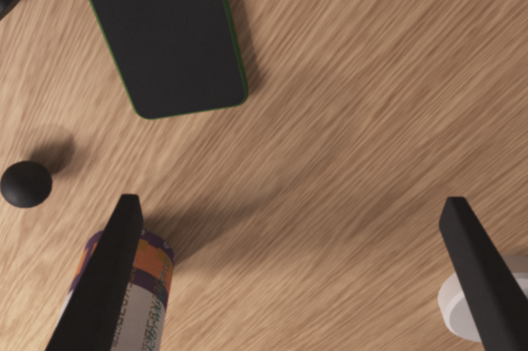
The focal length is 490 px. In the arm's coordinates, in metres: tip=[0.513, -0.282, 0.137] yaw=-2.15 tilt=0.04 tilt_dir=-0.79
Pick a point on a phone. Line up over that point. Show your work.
Phone: at (161, 11)
Spot straight below the gripper: (278, 29)
Offset right in the image ~ -0.060 m
Offset up in the image ~ 0.012 m
Image right, in the arm's axes = (cos(yaw), sin(yaw)) = (cos(-2.15), sin(-2.15)) = (-0.547, -0.837)
Image up, in the arm's axes = (-sin(yaw), cos(yaw)) = (0.837, -0.547)
Move = offset right * image right + offset up * image up = -0.060 * (-0.547, -0.837) + 0.012 * (0.837, -0.547) = (0.043, 0.044) m
Target = tip + move = (0.513, -0.282) + (0.043, 0.044) = (0.556, -0.238) m
Distance to move = sqrt(0.043**2 + 0.044**2) = 0.062 m
Lined up to begin with (within 0.02 m)? 0.062 >= 0.02, so no
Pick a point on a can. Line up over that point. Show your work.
Can: at (138, 300)
Spot straight below the gripper: (278, 29)
Offset right in the image ~ -0.084 m
Offset up in the image ~ -0.153 m
Image right, in the arm's axes = (cos(yaw), sin(yaw)) = (cos(-2.15), sin(-2.15)) = (-0.547, -0.837)
Image up, in the arm's axes = (-sin(yaw), cos(yaw)) = (0.837, -0.547)
Move = offset right * image right + offset up * image up = -0.084 * (-0.547, -0.837) + (-0.153) * (0.837, -0.547) = (-0.082, 0.154) m
Target = tip + move = (0.513, -0.282) + (-0.082, 0.154) = (0.431, -0.128) m
Distance to move = sqrt((-0.082)**2 + 0.154**2) = 0.174 m
Lined up to begin with (within 0.02 m)? 0.174 >= 0.02, so no
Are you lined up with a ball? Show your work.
Ball: at (26, 184)
Spot straight below the gripper: (278, 29)
Offset right in the image ~ -0.149 m
Offset up in the image ~ -0.089 m
Image right, in the arm's axes = (cos(yaw), sin(yaw)) = (cos(-2.15), sin(-2.15)) = (-0.547, -0.837)
Image up, in the arm's axes = (-sin(yaw), cos(yaw)) = (0.837, -0.547)
Move = offset right * image right + offset up * image up = -0.149 * (-0.547, -0.837) + (-0.089) * (0.837, -0.547) = (0.007, 0.173) m
Target = tip + move = (0.513, -0.282) + (0.007, 0.173) = (0.520, -0.109) m
Distance to move = sqrt(0.007**2 + 0.173**2) = 0.173 m
Lined up (within 0.02 m)? 0.173 >= 0.02, so no
